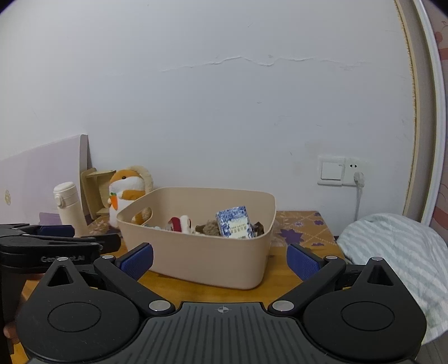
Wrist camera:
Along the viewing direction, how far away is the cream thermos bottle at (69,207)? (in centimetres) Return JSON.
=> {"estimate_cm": 39.1}
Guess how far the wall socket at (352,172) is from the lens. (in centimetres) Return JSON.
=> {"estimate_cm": 56.6}
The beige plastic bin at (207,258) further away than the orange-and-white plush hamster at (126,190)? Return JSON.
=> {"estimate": false}
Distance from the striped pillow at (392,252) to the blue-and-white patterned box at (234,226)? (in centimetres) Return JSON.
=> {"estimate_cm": 37.7}
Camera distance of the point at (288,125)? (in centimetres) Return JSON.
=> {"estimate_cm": 55.3}
